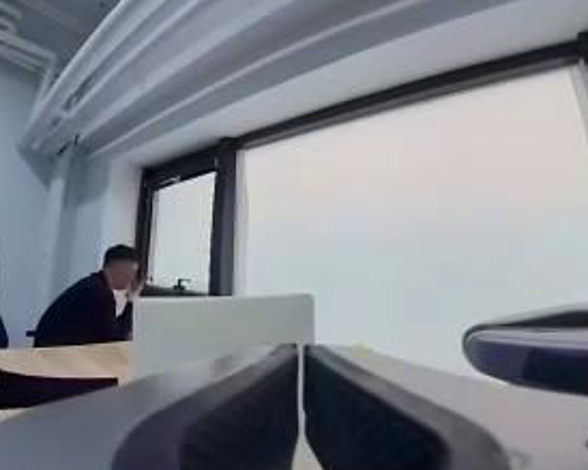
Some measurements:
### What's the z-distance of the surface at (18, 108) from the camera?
Approx. 7.2 feet

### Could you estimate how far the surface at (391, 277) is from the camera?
Approx. 3.9 feet

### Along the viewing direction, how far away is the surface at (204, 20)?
Approx. 3.3 feet

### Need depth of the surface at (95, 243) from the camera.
Approx. 6.6 feet

